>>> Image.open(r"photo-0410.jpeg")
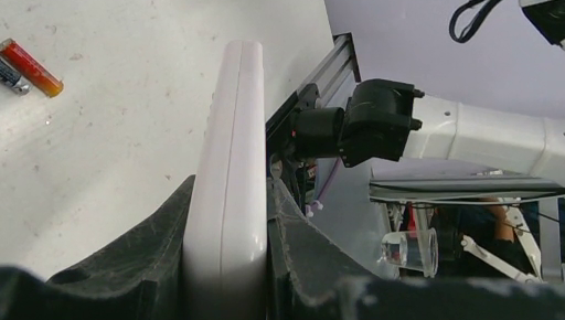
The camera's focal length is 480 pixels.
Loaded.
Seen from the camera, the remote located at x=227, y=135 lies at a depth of 124 mm.
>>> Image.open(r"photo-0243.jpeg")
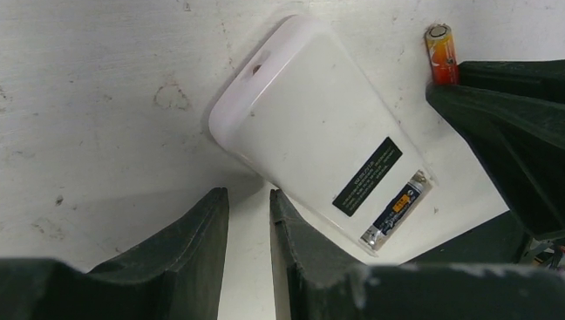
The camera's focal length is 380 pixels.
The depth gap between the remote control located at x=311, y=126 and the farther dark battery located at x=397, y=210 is 56 mm.
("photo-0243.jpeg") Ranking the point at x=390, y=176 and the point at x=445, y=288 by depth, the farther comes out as the point at x=390, y=176.
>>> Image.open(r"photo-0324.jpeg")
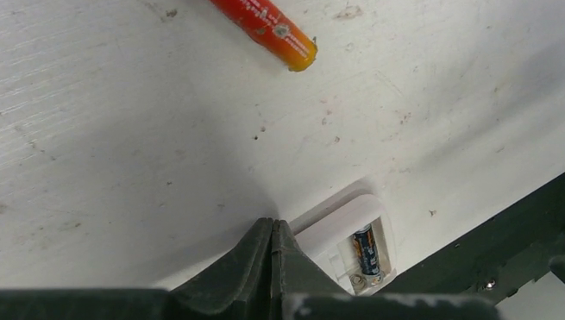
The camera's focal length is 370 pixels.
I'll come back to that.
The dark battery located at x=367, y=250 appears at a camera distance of 168 mm.
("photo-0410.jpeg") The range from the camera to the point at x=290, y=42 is 624 mm.
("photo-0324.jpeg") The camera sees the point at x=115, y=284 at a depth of 131 mm.
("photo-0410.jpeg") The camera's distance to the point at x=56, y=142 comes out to 293 mm.
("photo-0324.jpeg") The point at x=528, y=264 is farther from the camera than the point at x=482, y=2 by 158 mm.
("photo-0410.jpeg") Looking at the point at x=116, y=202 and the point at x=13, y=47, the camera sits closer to the point at x=13, y=47.
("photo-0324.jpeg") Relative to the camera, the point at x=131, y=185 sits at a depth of 117 mm.
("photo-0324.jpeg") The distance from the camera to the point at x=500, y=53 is 165 mm.
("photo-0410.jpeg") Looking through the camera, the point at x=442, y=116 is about 520 mm away.
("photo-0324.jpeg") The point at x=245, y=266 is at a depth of 92 mm.
